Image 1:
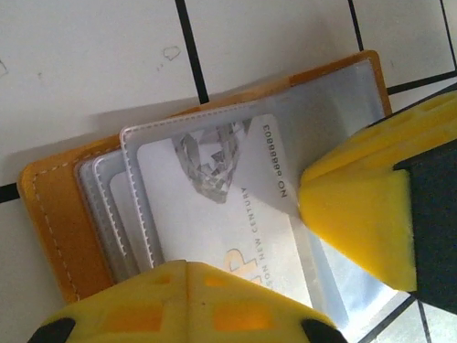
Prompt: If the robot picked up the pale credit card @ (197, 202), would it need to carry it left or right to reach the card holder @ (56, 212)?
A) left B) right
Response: A) left

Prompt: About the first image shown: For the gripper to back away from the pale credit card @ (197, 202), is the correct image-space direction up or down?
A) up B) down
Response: B) down

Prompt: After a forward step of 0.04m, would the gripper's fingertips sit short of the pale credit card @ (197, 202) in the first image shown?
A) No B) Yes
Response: A) No

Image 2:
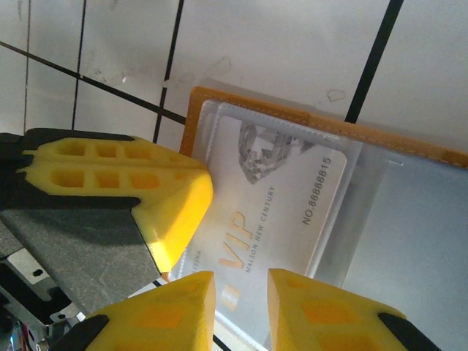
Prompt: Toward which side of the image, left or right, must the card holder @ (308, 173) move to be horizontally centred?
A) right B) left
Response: B) left

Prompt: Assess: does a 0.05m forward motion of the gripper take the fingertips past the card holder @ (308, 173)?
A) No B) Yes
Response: B) Yes

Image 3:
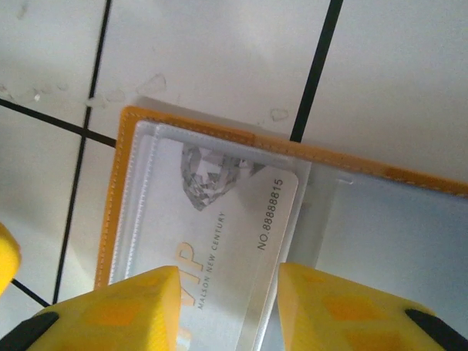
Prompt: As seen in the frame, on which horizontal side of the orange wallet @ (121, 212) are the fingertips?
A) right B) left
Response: A) right

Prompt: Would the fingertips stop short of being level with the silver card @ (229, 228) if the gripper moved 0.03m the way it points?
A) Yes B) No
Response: B) No

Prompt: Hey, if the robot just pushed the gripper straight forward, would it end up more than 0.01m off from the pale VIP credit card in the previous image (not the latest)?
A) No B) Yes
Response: B) Yes

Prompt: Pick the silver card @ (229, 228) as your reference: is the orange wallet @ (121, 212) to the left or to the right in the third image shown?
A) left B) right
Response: A) left

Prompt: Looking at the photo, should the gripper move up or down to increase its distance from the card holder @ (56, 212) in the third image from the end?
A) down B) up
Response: A) down

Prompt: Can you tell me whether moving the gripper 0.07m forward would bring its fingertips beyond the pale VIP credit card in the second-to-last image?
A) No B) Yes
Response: B) Yes

